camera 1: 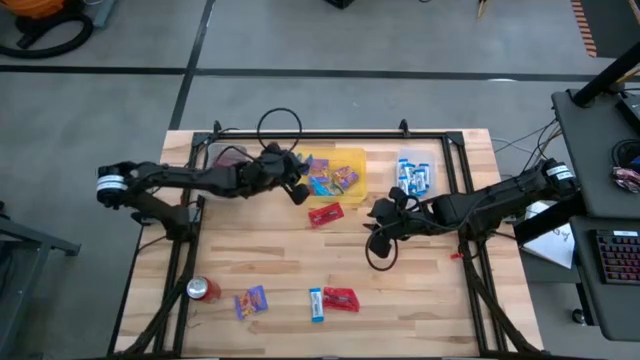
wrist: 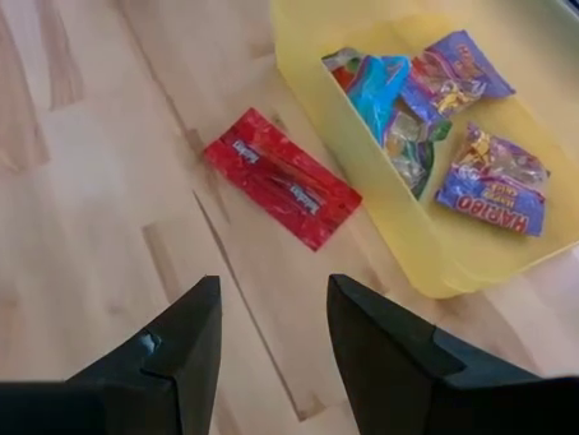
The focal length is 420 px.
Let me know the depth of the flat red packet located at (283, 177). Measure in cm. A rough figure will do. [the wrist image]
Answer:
It's 30 centimetres away.
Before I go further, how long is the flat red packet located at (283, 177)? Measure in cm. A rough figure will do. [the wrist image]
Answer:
It's 11 centimetres long.
